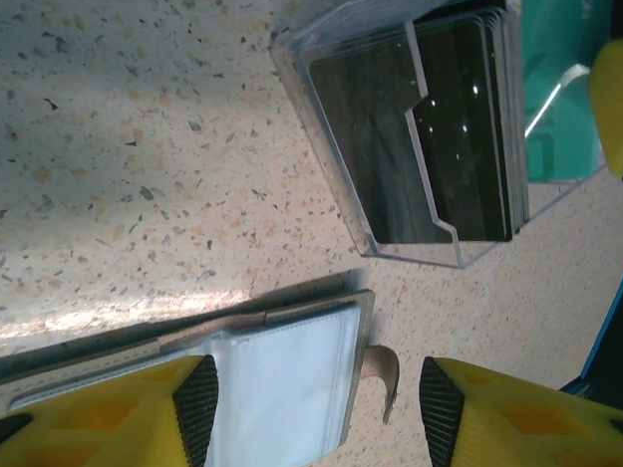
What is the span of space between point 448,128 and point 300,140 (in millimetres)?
54

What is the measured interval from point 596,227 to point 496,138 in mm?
333

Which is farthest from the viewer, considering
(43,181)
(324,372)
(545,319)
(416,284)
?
(545,319)

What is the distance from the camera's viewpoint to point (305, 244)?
6.62 inches

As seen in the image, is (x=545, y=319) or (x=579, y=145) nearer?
(x=579, y=145)

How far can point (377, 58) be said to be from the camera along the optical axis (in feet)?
0.388

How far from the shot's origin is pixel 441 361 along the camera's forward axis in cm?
8.3

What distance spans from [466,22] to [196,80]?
8.0 cm

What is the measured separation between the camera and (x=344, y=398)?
0.206 m

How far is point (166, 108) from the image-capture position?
118mm

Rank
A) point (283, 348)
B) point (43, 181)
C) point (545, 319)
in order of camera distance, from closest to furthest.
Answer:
point (43, 181) < point (283, 348) < point (545, 319)

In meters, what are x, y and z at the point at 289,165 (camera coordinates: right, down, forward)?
(-0.008, -0.026, 0.150)

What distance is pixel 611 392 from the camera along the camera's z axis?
56.6 centimetres

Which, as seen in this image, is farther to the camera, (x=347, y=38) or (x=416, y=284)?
(x=416, y=284)

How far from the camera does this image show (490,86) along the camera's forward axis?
0.112 m

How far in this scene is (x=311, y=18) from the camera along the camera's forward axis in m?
0.134

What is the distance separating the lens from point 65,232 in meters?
0.114

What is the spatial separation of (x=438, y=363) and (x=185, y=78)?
10.6 centimetres

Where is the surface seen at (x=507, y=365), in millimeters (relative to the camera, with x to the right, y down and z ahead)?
(185, 125, 361)

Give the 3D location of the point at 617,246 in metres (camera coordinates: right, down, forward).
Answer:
(0.345, 0.015, 0.431)

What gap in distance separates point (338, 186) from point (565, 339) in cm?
41.4

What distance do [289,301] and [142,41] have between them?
11.4cm

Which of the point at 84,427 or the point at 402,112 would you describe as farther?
the point at 402,112
